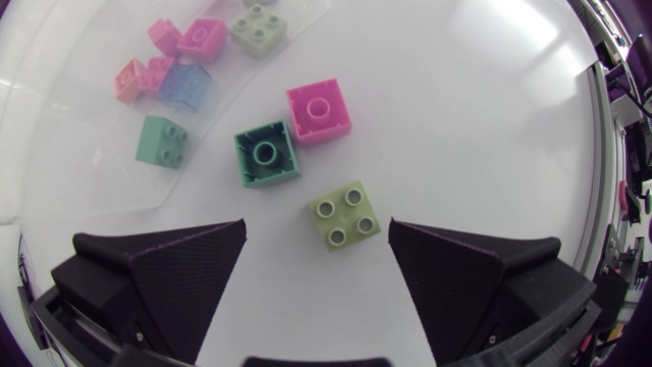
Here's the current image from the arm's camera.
The estimated depth of the surface at column 178, row 54 from the camera is 16 cm.
Relative to the camera, the green brick seen at column 267, row 154 sits at a depth of 13 cm.
Of the lime brick seen at column 346, row 213 and the surface at column 123, row 233, the one with the larger depth is the surface at column 123, row 233.
